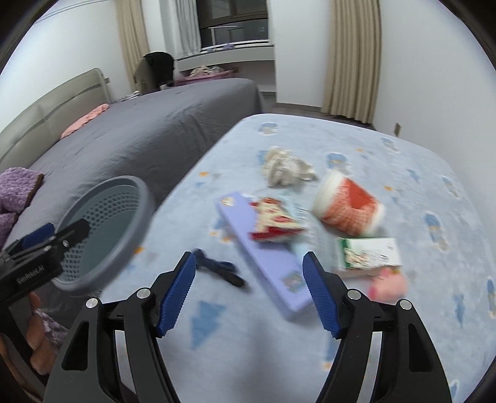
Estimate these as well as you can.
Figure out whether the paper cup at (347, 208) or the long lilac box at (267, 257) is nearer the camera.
The long lilac box.

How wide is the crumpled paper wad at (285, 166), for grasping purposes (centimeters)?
About 7.9 centimeters.

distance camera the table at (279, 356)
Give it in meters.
About 0.139 meters.

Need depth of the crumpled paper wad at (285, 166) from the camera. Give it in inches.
About 10.6 inches.

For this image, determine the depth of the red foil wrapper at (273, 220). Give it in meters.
About 0.169 meters.

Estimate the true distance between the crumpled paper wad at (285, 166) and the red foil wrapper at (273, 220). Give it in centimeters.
About 12.9 centimeters.

